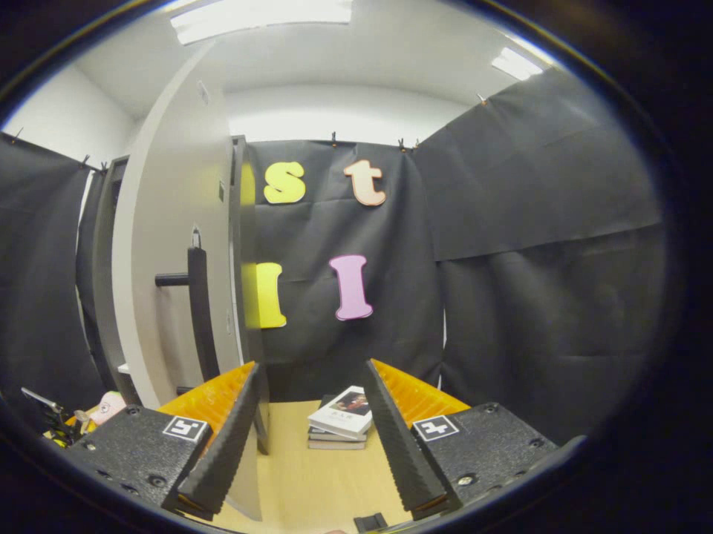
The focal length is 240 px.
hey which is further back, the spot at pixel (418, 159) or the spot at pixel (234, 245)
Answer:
the spot at pixel (418, 159)
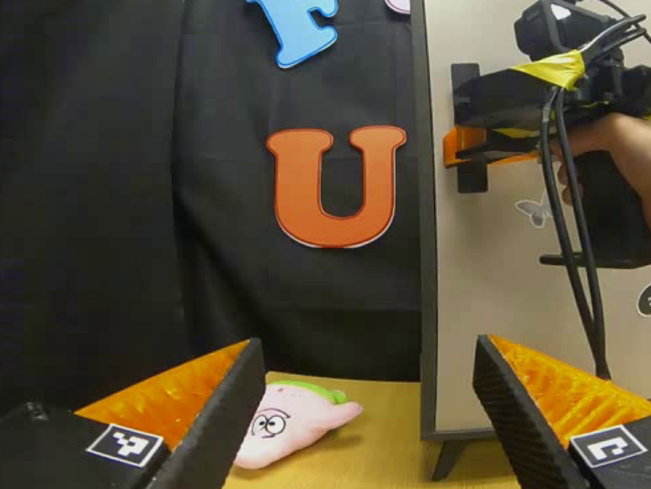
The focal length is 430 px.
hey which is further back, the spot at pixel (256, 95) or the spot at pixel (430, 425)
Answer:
the spot at pixel (256, 95)
